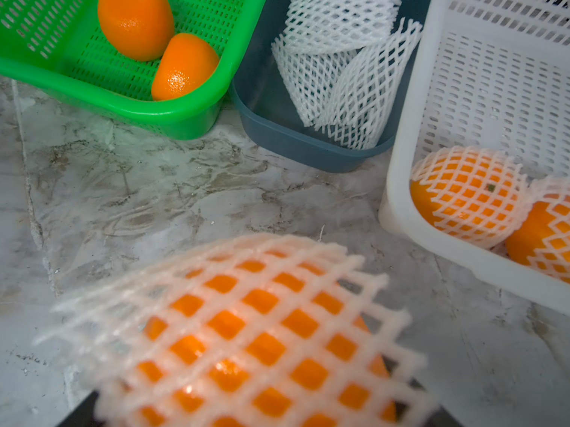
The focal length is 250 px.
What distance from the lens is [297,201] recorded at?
267 mm

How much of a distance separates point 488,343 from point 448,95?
245mm

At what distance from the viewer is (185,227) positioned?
0.248 meters

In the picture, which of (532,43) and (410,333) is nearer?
(410,333)

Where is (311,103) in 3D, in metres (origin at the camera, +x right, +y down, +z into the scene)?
(0.026, -0.109, 0.269)

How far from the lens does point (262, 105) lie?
0.284m

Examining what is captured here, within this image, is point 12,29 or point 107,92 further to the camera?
point 12,29

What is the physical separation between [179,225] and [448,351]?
27.6 centimetres

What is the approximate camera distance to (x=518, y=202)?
0.699 feet

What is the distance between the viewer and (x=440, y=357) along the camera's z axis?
24.7cm

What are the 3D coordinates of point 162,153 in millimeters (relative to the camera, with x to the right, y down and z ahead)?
(-135, -61, 264)

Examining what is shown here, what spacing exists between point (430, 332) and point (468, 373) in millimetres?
42

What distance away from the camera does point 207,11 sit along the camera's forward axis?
307 mm

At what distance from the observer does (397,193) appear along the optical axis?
165 millimetres

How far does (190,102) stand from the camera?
17.5 centimetres

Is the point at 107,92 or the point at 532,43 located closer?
the point at 107,92

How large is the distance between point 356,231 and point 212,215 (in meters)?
0.148
